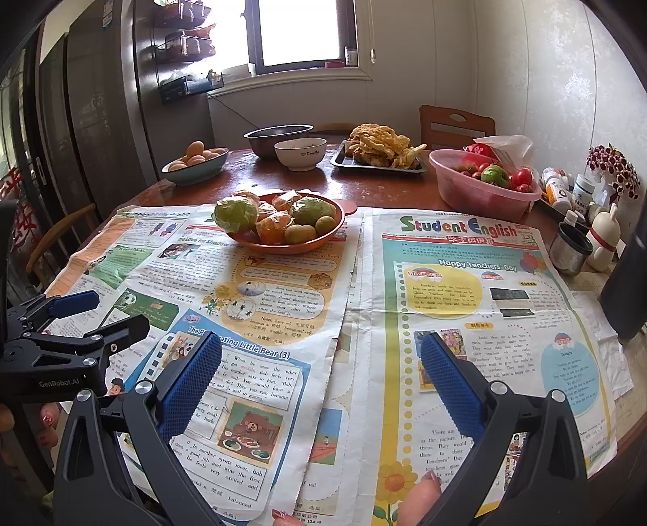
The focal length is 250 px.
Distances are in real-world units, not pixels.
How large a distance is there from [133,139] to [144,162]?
11.2 centimetres

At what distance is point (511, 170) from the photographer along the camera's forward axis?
0.35 m

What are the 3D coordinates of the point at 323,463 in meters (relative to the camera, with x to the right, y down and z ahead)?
(0.002, 0.122, 0.118)

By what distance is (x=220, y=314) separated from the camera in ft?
0.71

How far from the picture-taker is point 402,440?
126 millimetres

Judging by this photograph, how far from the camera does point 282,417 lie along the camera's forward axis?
143 millimetres

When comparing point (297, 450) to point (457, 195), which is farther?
point (457, 195)

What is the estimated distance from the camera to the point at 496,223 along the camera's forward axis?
0.29 m

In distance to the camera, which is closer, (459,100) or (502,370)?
(502,370)

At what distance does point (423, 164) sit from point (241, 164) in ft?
1.51

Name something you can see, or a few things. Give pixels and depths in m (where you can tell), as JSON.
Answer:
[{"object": "plate", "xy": [282, 244], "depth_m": 0.266}, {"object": "dark cabinet", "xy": [96, 113]}, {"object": "pink tub", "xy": [481, 198], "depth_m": 0.287}]

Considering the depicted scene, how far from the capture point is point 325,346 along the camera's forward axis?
0.19 meters

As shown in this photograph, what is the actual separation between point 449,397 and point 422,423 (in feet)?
0.26

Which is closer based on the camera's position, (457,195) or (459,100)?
(457,195)

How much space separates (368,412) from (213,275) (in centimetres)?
20.7

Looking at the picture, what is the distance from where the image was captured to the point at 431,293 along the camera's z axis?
22.1 cm

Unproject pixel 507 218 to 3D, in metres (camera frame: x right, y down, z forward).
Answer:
(0.280, -0.073, 0.290)

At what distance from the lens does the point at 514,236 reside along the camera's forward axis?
0.892 feet
